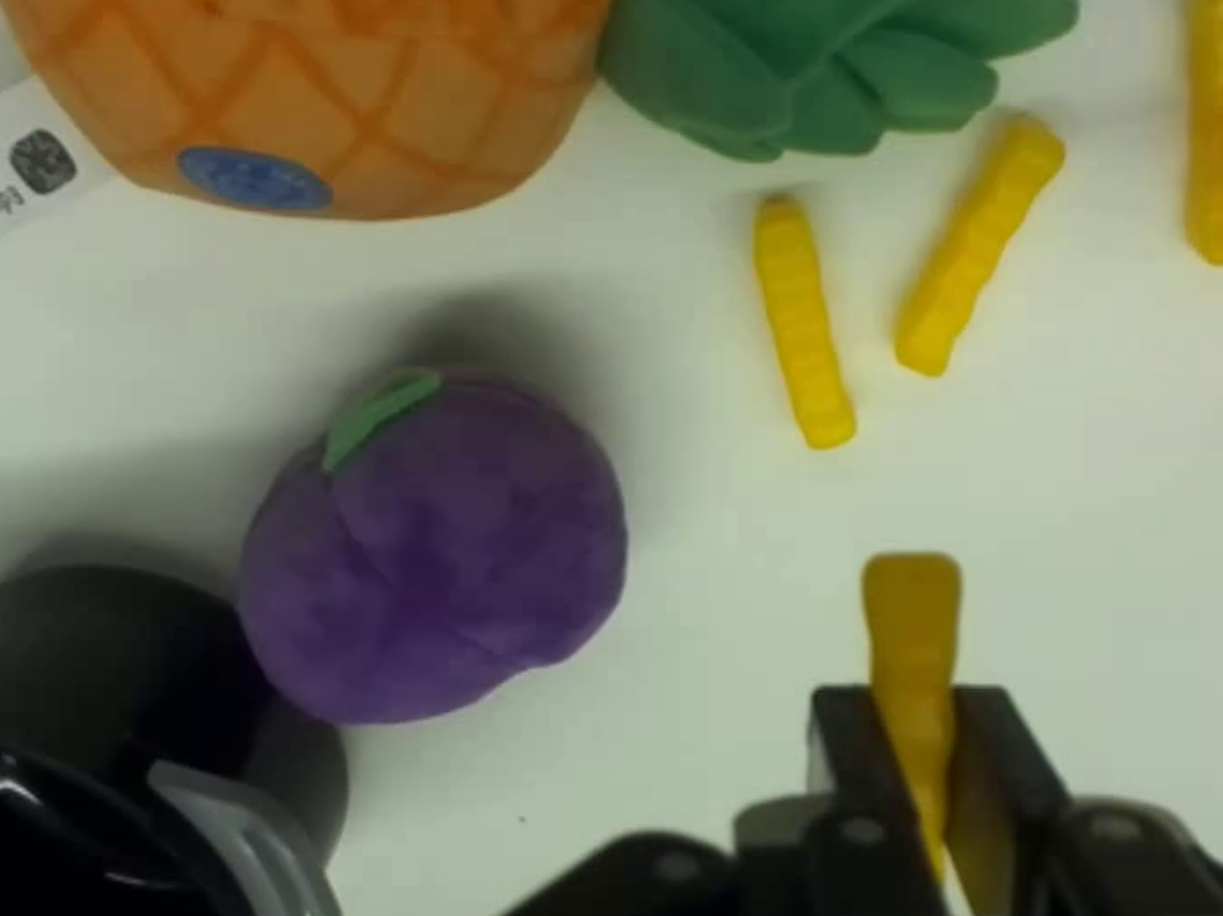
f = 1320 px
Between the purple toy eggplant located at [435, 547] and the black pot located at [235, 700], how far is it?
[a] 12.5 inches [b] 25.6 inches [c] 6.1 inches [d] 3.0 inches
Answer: [d] 3.0 inches
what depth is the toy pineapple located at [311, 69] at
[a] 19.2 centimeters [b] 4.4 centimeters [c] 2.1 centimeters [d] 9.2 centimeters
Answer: [a] 19.2 centimeters
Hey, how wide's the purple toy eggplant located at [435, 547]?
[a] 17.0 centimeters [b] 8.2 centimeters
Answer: [b] 8.2 centimeters
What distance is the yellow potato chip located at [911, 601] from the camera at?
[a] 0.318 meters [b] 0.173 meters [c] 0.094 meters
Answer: [b] 0.173 meters
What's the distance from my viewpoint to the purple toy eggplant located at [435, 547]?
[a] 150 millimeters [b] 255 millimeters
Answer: [b] 255 millimeters
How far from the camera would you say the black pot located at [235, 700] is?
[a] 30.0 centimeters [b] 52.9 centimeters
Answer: [a] 30.0 centimeters
